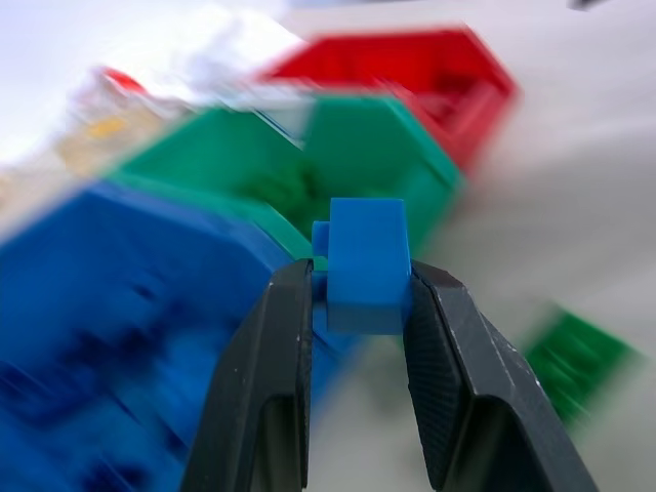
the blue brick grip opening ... 1.8 centimeters
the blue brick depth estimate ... 9.1 centimeters
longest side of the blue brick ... 3.3 centimeters
